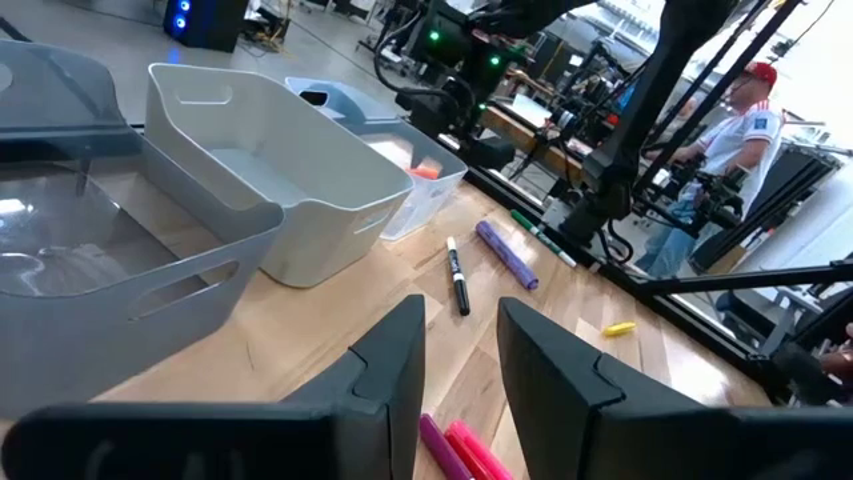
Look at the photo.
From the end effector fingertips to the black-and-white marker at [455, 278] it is 346 mm.
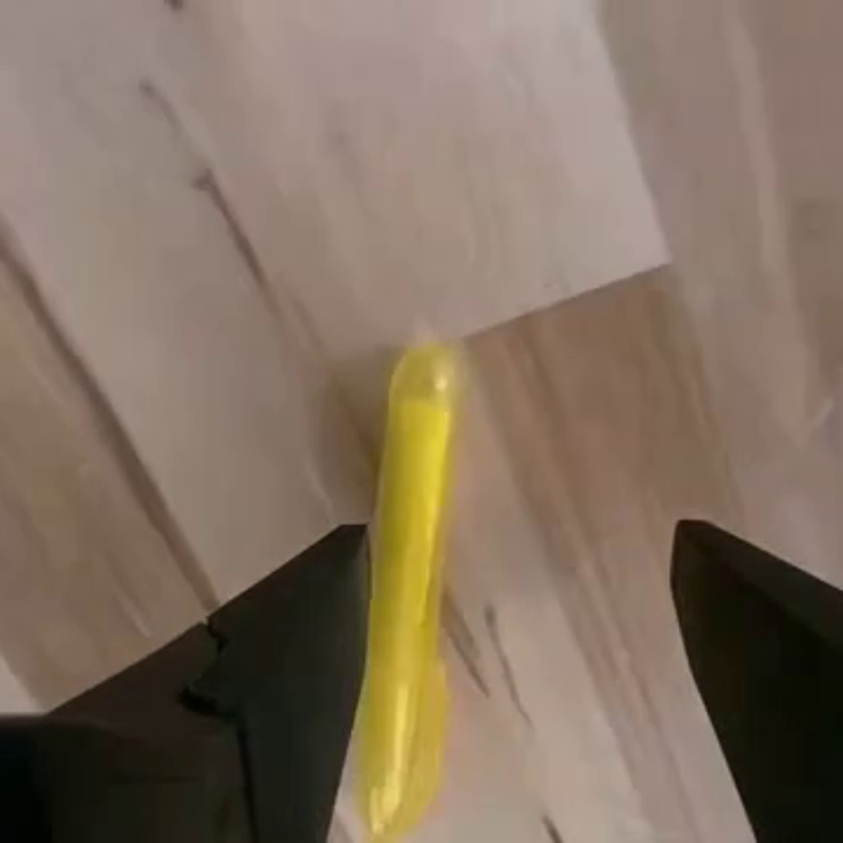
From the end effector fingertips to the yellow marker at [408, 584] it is 27 mm.
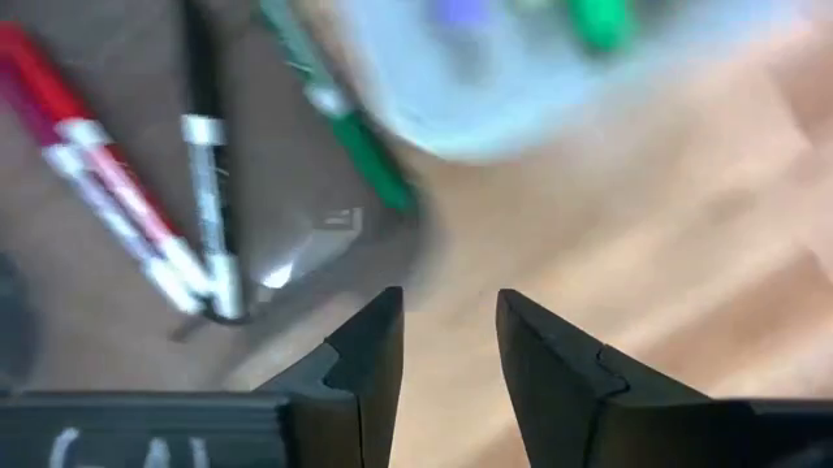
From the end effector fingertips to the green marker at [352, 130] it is 102 mm.
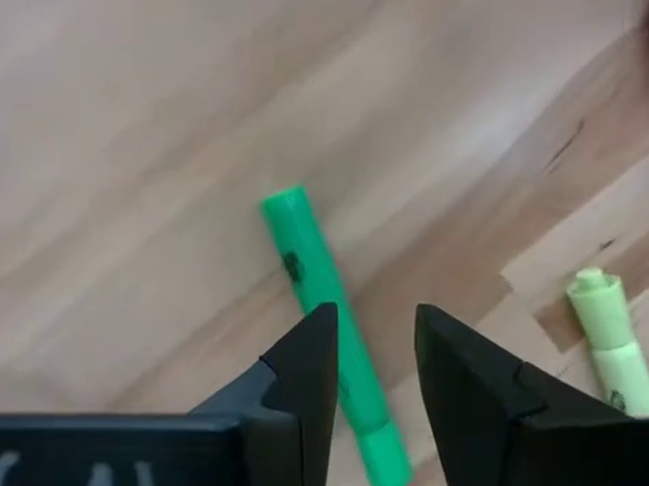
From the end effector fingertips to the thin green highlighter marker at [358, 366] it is 68 mm.
